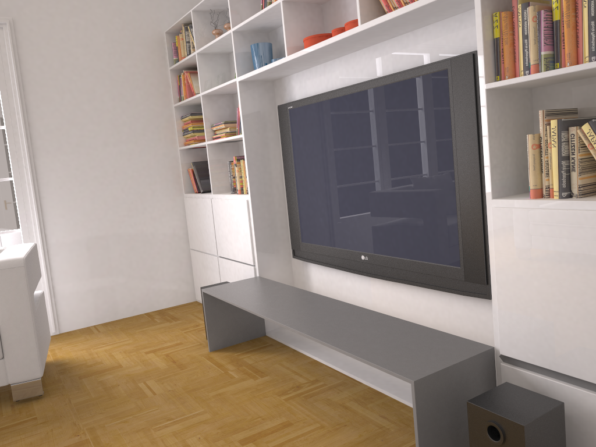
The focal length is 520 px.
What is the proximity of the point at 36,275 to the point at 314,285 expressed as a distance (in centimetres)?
183

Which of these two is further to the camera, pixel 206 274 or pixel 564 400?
pixel 206 274

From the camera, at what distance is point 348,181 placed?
2.99 metres

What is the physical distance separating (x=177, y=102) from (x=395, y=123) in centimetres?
269

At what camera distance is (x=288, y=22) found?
2.98m

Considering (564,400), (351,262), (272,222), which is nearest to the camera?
(564,400)

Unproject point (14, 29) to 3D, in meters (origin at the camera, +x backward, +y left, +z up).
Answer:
(-4.00, 2.20, 1.42)

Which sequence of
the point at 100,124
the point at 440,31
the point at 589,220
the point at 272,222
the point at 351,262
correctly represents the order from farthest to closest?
the point at 100,124 → the point at 272,222 → the point at 351,262 → the point at 440,31 → the point at 589,220

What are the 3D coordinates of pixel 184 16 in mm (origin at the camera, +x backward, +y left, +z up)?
(-4183, 918, 1594)

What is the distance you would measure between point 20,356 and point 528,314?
2.67 meters

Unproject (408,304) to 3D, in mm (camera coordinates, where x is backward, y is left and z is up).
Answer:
(-2820, -606, -503)

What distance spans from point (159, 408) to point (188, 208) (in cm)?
225

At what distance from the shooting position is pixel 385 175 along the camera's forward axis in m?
2.72

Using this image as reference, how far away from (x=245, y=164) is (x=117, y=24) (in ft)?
5.98

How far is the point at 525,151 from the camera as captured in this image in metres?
2.03

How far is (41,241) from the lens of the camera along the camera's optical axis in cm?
412

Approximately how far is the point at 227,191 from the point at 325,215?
4.26 feet

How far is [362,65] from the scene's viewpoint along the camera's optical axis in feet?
9.41

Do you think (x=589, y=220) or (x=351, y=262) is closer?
(x=589, y=220)

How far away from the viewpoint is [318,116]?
10.3 ft

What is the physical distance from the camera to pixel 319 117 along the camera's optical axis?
3150 mm

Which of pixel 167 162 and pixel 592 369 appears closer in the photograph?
pixel 592 369

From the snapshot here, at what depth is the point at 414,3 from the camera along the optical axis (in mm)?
2126
